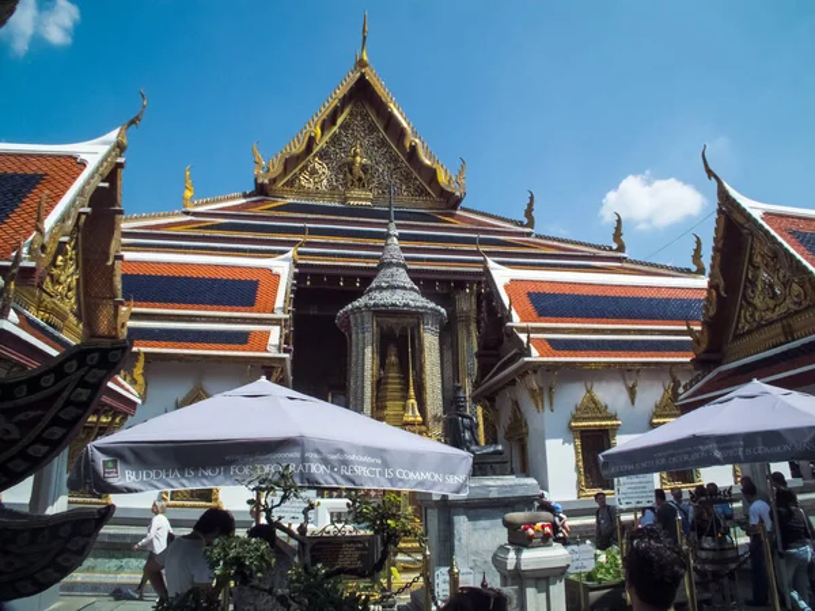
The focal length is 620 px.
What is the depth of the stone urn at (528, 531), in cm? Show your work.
Endpoints: (502, 524), (554, 524)
Real size ≈ 36.7 cm
Apparent size = 554 − 502 = 52 px
Depth = focal length × real size / apparent size = 620 × 36.7 / 52 = 437.6 cm
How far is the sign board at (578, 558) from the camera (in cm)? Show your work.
Endpoints: (580, 543), (580, 573)
Real size ≈ 20.6 cm
Apparent size = 573 − 543 = 30 px
Depth = focal length × real size / apparent size = 620 × 20.6 / 30 = 425.7 cm
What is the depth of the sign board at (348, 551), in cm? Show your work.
Endpoints: (309, 552), (379, 550)
Real size ≈ 39.4 cm
Apparent size = √((379 − 309)² + (552 − 550)²) = 70 px
Depth = focal length × real size / apparent size = 620 × 39.4 / 70 = 349.0 cm
